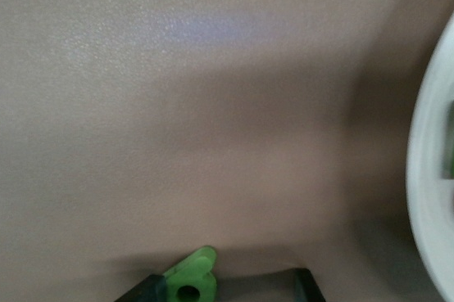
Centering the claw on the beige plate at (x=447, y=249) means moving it 3.5 inches to the right and 1.2 inches up.
